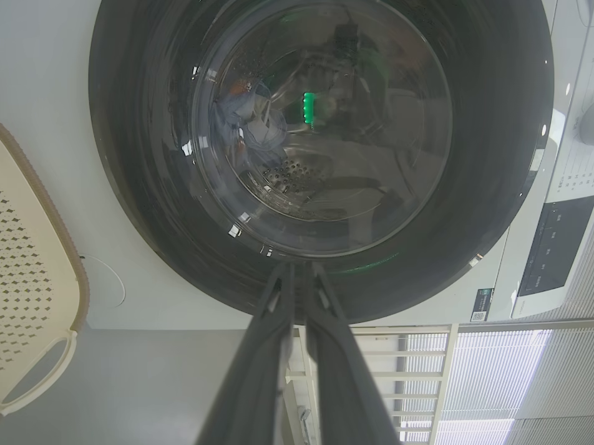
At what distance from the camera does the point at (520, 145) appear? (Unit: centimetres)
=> 30.8 cm
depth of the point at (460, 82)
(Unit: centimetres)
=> 30.9 cm
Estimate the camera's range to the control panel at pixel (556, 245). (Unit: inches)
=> 16.3 in
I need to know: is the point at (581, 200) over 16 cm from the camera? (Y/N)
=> Y
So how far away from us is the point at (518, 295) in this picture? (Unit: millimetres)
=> 445 mm
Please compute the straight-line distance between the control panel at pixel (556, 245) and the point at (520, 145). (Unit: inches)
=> 8.3 in
